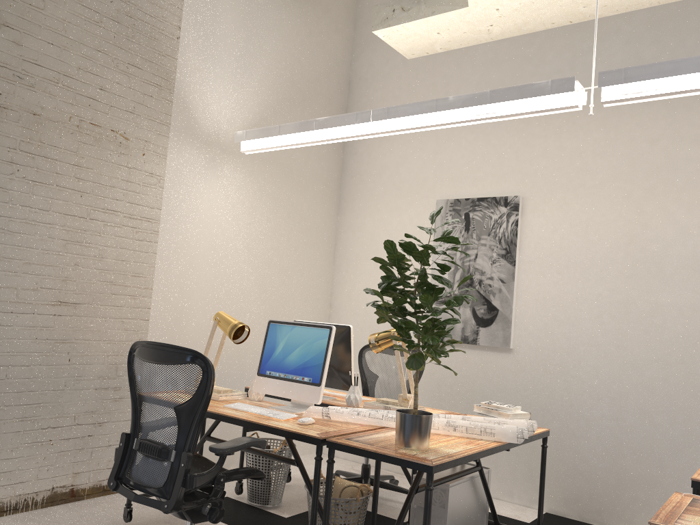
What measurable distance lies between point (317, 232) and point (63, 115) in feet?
8.10

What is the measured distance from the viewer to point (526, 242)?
468 centimetres

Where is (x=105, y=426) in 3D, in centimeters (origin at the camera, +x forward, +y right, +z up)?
(391, -158, -99)

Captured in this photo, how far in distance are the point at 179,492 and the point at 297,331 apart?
113cm

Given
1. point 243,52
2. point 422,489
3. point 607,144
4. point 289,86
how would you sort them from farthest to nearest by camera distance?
point 289,86 > point 243,52 > point 607,144 > point 422,489

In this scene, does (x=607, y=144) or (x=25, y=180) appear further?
(x=607, y=144)

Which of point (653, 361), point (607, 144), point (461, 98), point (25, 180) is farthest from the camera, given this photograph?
point (607, 144)

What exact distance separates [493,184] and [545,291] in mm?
969

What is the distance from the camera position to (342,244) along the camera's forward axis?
575 centimetres

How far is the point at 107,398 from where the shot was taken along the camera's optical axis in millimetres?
3913

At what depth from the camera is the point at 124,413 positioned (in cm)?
401

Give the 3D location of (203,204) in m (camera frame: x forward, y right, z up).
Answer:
(4.50, -1.09, 0.50)

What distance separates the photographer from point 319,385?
316 centimetres

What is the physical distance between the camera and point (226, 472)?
2.62 m

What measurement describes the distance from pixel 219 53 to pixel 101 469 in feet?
10.1

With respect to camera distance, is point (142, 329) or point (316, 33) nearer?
point (142, 329)

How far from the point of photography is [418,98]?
213 inches

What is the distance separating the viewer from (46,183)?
3565 mm

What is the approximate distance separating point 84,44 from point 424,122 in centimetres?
215

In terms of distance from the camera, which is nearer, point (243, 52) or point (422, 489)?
point (422, 489)

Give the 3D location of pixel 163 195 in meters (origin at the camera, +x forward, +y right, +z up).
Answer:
(4.22, -1.30, 0.53)

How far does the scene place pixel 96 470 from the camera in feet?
12.7

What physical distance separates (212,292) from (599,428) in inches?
116
